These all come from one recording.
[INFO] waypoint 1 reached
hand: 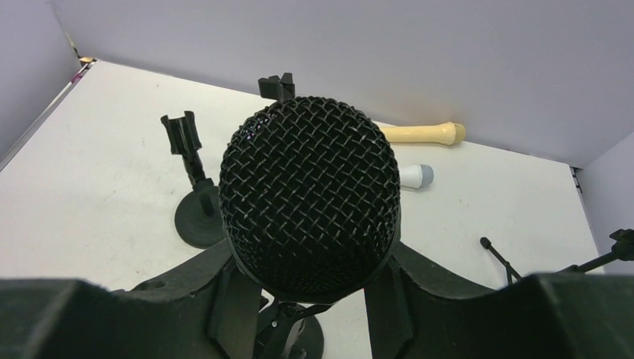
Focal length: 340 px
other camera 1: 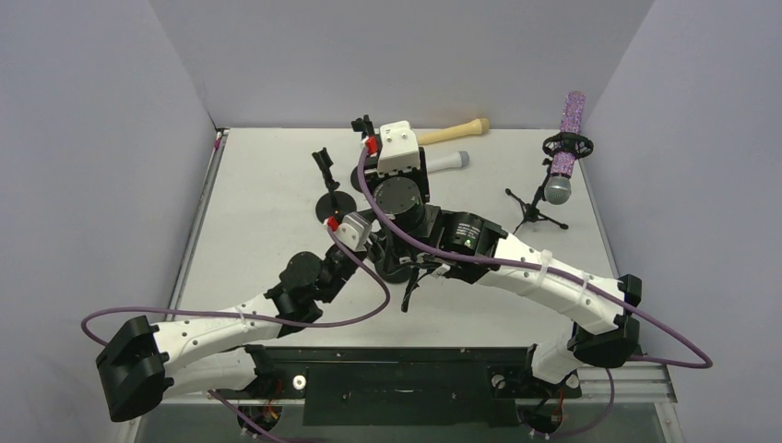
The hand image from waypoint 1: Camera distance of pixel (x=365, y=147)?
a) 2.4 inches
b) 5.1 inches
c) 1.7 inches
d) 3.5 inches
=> d)
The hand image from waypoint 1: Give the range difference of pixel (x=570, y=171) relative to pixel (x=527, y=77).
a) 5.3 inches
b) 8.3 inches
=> a)
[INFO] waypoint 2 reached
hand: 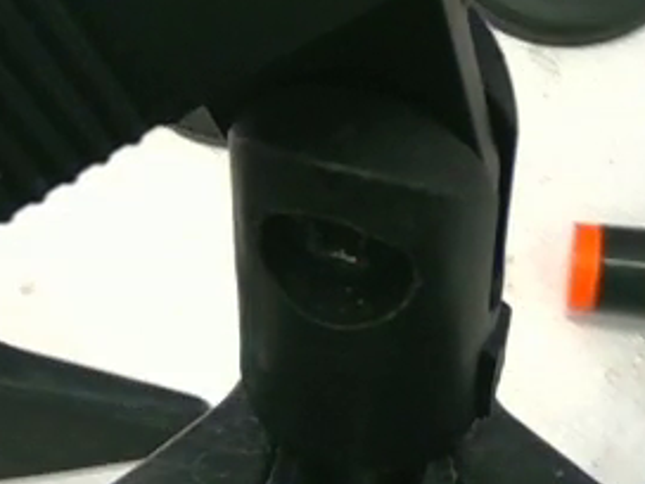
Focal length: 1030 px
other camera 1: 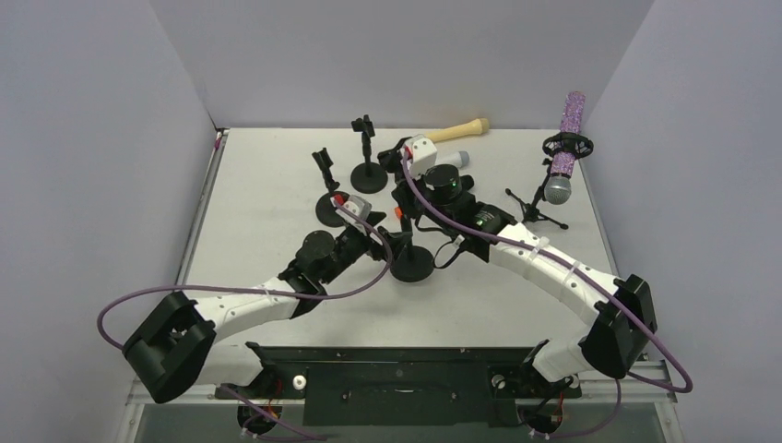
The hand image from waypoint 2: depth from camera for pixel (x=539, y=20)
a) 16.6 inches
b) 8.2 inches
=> a)
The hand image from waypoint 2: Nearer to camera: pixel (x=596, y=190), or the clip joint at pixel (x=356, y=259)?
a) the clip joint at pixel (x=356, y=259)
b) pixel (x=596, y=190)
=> a)
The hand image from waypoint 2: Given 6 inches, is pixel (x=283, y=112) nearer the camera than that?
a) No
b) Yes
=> b)
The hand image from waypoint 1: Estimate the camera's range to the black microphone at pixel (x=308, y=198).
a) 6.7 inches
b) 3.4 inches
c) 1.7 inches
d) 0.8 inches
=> b)
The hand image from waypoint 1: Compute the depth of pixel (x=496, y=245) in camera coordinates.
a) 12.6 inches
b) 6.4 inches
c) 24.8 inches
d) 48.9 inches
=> c)
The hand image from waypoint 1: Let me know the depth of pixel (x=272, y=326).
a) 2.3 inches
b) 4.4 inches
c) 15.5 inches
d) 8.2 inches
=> d)
